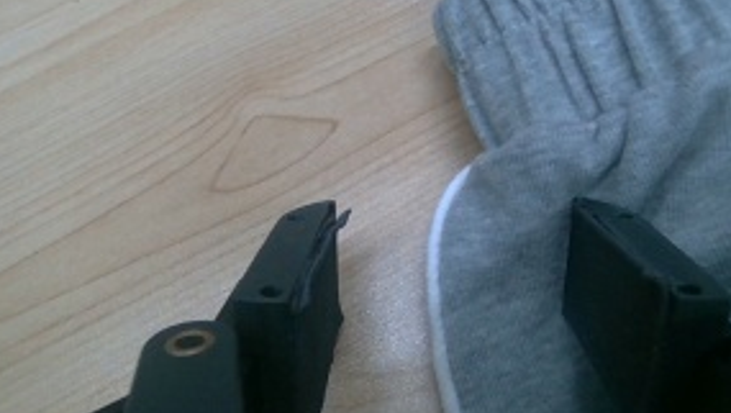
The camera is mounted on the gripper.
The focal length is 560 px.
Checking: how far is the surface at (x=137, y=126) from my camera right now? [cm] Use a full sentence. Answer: In this image, the depth of the surface at (x=137, y=126) is roughly 13.3 cm.
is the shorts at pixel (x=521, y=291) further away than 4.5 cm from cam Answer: yes
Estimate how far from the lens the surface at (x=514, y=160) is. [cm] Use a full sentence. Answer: In this image, the depth of the surface at (x=514, y=160) is roughly 9.5 cm.
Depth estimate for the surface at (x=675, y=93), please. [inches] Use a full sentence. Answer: The surface at (x=675, y=93) lies at roughly 3.8 in from the camera.
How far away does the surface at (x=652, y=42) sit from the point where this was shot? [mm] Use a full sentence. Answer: Relative to the camera, the surface at (x=652, y=42) sits at a depth of 101 mm.
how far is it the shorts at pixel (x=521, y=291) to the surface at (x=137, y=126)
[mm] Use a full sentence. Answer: The surface at (x=137, y=126) lies at a distance from the shorts at pixel (x=521, y=291) of about 95 mm.
